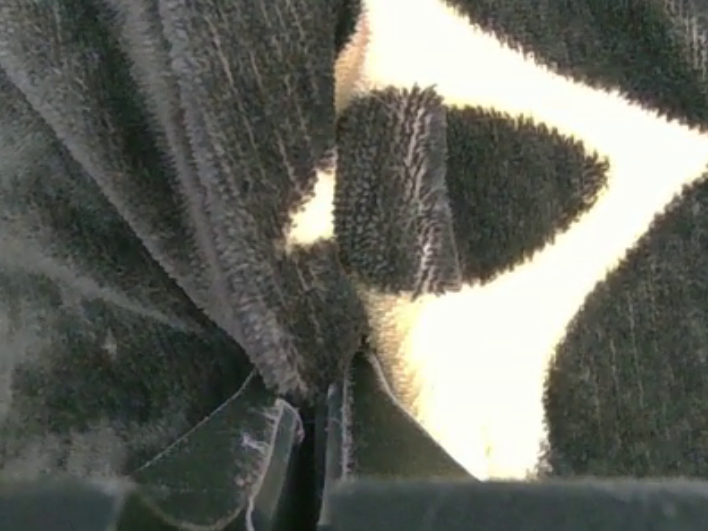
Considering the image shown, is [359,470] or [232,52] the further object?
[232,52]

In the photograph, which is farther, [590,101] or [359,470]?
[590,101]

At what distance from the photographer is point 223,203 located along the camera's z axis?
112 millimetres

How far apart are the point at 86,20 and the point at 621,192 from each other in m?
0.097

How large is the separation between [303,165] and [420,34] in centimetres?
2.6

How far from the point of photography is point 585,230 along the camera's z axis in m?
0.135

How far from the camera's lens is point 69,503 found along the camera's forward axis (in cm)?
3.3

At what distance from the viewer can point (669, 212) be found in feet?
0.448

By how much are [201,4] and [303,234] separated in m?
0.037

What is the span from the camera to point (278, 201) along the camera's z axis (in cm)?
11.4

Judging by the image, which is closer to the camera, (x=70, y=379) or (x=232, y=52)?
(x=232, y=52)

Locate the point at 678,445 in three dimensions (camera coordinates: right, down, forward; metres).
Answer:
(0.059, 0.033, 0.140)

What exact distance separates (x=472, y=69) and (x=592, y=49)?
2.1cm

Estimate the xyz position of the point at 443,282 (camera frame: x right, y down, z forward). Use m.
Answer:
(0.014, 0.003, 0.121)

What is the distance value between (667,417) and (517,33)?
7.3 centimetres

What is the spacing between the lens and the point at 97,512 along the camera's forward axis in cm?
3.3

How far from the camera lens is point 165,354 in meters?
0.146

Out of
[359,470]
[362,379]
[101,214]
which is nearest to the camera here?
[359,470]

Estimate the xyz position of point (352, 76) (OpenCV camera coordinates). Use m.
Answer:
(0.000, -0.029, 0.117)

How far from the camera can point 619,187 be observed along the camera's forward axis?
0.135 m

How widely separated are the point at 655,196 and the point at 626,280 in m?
0.016

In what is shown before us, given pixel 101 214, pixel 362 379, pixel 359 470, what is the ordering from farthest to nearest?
pixel 101 214 → pixel 362 379 → pixel 359 470

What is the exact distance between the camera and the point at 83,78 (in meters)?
0.131
